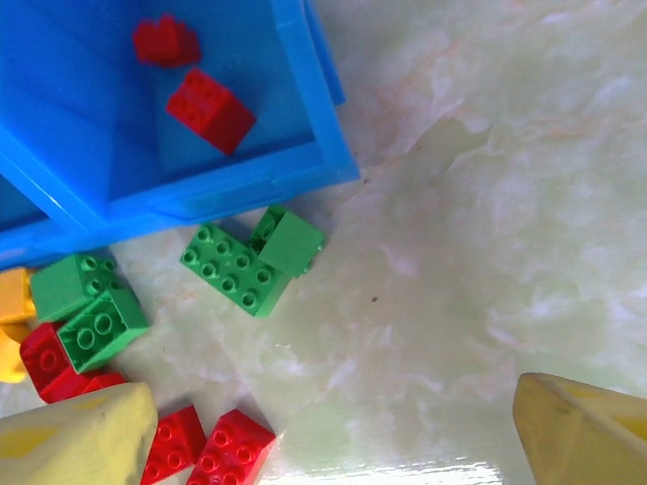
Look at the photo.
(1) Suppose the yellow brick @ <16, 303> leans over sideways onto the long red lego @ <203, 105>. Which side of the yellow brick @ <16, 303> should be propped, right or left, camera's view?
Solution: right
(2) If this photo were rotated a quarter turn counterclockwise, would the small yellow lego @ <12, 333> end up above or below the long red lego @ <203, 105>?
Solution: below
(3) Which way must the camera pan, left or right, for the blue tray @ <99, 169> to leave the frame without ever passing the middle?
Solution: right
